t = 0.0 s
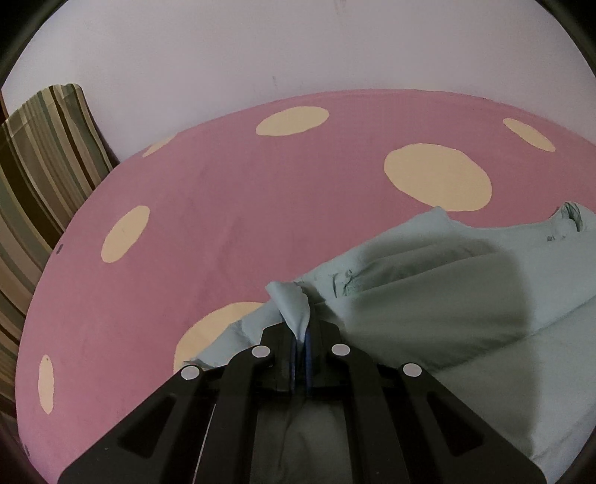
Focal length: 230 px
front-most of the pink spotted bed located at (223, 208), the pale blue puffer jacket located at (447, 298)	the pale blue puffer jacket
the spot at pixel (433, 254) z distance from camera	4.2 inches
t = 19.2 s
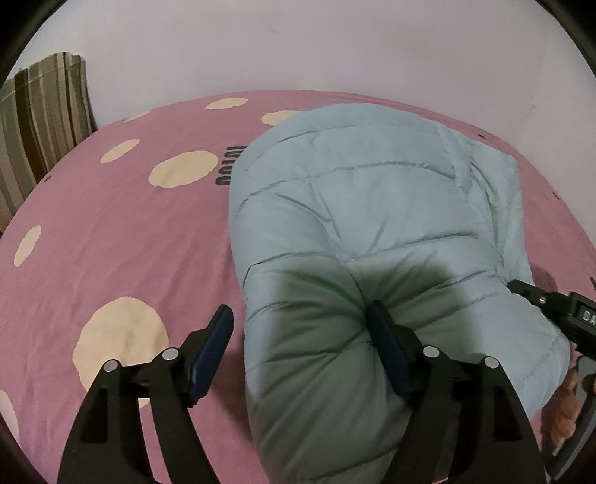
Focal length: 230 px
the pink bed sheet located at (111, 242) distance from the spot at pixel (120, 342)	4.7 inches
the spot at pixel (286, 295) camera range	4.1 inches
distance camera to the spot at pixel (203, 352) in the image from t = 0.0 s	4.7 inches
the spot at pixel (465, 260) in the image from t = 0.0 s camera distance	3.9 inches
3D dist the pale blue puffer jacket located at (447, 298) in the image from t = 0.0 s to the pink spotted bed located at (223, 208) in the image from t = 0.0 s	7.6 inches
